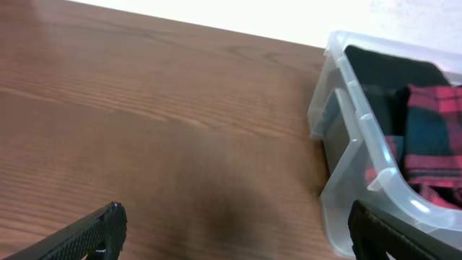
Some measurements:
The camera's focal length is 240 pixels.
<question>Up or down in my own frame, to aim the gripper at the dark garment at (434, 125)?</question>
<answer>The gripper should go down.</answer>
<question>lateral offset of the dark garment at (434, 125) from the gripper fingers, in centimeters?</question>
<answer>Roughly 19.3 cm right.</answer>
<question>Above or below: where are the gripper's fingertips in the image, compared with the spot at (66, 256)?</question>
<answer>In the image, the gripper's fingertips are above the spot at (66, 256).</answer>
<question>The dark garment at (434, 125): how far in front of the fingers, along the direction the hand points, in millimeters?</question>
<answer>About 130 mm.</answer>
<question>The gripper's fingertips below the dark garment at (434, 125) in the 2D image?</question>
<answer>Yes.</answer>
